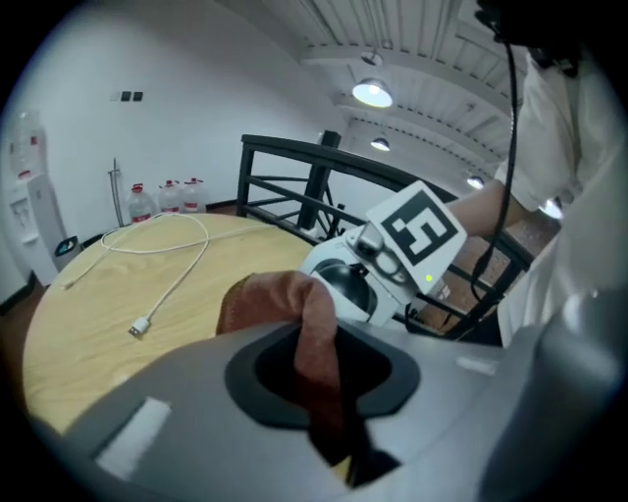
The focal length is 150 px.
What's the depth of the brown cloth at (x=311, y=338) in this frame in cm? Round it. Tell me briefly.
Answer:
The brown cloth at (x=311, y=338) sits about 9 cm away.
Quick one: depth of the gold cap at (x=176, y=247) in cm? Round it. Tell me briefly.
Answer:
I don't see the gold cap anywhere in the frame.
